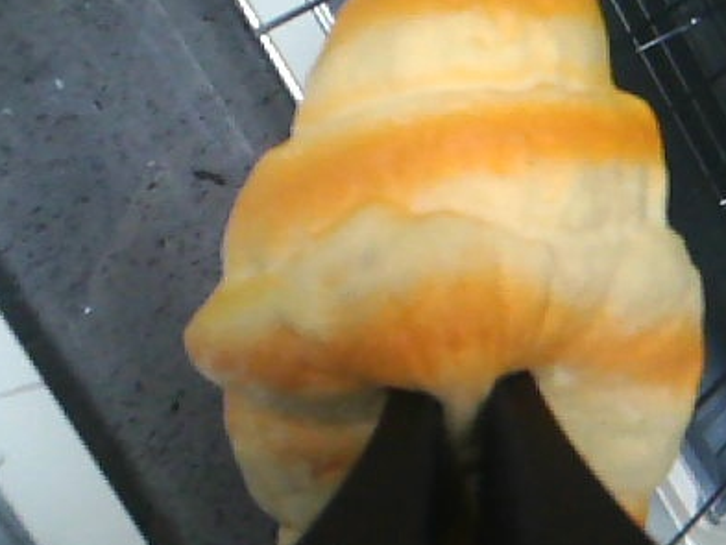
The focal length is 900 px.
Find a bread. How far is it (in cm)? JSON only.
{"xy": [455, 228], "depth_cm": 11.2}
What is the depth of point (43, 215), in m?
0.24
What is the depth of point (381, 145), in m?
0.12
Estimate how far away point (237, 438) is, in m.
0.12
